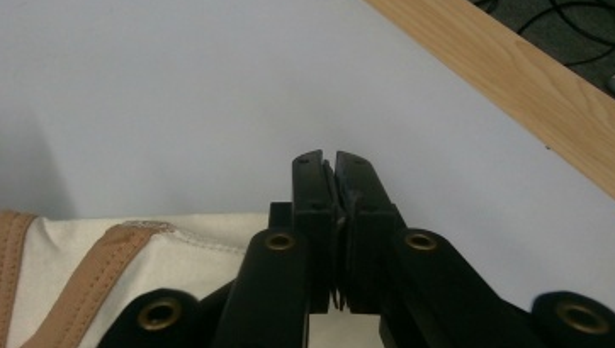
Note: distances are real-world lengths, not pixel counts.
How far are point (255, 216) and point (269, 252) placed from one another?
13.5cm

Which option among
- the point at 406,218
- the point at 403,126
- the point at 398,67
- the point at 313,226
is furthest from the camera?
the point at 398,67

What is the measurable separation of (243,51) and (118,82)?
94 millimetres

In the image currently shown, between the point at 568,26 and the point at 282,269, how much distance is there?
150.7cm

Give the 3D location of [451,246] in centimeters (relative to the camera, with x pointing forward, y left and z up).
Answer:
(7.3, -2.8, -1.4)

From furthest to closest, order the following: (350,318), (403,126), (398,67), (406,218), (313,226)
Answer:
1. (398,67)
2. (403,126)
3. (406,218)
4. (350,318)
5. (313,226)

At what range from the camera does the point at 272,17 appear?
0.964ft

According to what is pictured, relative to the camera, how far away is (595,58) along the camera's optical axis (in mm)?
1145

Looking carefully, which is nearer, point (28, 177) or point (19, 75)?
point (28, 177)

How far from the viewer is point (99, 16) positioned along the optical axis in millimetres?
293

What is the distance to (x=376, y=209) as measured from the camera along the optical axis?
3.15 inches

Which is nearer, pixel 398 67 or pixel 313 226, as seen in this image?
pixel 313 226

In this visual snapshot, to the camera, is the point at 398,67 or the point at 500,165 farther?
the point at 398,67

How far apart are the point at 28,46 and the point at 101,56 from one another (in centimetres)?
6.3

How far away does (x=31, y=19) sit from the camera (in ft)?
0.955

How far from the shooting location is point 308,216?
0.263 feet

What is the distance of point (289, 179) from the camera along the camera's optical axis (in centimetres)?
22.4

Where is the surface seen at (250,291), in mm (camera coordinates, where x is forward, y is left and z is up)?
(61, 9, -19)

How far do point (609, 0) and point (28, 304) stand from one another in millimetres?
1716

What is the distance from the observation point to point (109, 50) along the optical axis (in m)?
0.274

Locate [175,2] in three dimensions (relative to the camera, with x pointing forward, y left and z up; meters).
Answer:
(0.302, 0.111, 0.145)

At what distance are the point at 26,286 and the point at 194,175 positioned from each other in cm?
10.1

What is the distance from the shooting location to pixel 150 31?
0.935ft
